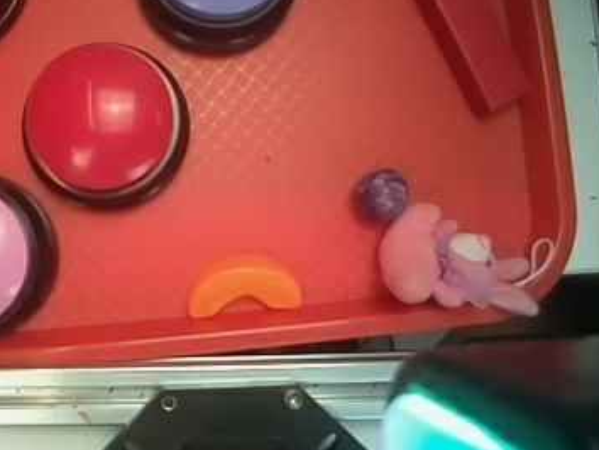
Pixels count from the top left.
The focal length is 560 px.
tiny purple speckled ball pixel = (381, 193)
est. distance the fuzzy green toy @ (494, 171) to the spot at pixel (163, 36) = Fuzzy green toy not found
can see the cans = No
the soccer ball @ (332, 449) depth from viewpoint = Soccer ball not found
pink plush toy position in the image = (442, 261)
